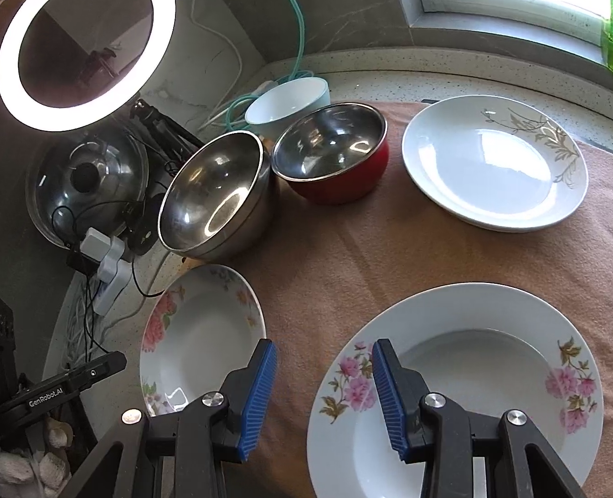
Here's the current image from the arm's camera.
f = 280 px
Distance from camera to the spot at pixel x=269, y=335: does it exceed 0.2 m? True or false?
True
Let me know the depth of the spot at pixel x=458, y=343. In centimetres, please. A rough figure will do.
16
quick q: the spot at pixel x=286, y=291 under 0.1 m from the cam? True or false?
False
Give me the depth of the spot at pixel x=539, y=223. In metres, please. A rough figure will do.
0.15
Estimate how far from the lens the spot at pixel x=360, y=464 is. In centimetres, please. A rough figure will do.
14
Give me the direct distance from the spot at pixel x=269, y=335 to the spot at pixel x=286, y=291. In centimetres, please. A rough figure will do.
4
